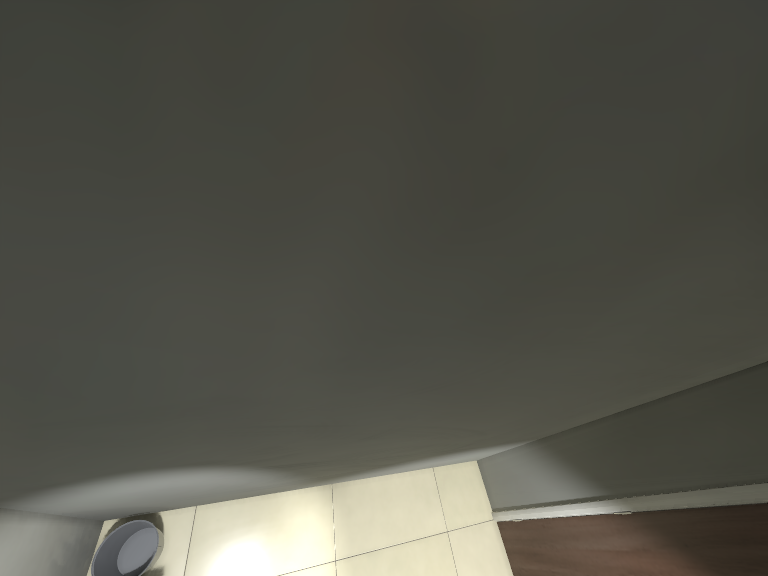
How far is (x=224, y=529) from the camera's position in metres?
1.698

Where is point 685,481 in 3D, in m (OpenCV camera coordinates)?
(1.306, 0.838, 1.265)

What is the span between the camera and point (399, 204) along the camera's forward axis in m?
0.247

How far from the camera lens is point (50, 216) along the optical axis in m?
0.205

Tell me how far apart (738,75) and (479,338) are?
38.1 cm

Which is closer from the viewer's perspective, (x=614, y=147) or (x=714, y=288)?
(x=614, y=147)

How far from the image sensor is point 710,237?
36.5 centimetres

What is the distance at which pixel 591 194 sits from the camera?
0.900 feet

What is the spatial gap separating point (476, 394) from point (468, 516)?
2030mm

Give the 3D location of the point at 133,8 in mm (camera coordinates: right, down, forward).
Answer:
(-116, -129, 135)

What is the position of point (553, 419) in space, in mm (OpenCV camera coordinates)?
(784, 608, 1351)

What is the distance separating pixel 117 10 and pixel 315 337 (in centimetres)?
33.0

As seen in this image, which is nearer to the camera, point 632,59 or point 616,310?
point 632,59

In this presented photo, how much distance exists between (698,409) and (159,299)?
1.903 meters

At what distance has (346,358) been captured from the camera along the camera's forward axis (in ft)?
1.536

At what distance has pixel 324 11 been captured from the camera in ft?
0.479

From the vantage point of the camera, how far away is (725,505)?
116.8 centimetres

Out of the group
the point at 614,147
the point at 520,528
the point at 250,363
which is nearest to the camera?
the point at 614,147

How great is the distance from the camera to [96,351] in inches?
13.44

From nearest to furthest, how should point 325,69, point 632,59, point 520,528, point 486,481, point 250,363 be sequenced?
point 325,69, point 632,59, point 250,363, point 520,528, point 486,481

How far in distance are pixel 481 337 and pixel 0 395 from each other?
0.677 m

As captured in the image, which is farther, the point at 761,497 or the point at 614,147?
the point at 761,497

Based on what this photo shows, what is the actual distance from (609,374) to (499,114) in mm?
935
